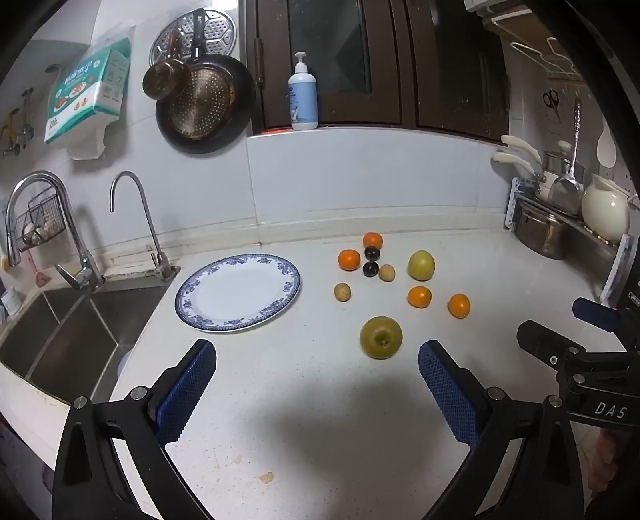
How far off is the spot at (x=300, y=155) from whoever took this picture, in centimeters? 48.3 cm.
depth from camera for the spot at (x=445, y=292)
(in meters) 0.368 m.
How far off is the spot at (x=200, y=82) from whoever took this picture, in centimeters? 33.2 cm.
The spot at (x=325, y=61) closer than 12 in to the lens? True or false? False.
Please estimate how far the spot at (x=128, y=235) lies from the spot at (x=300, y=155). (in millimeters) 503 mm.
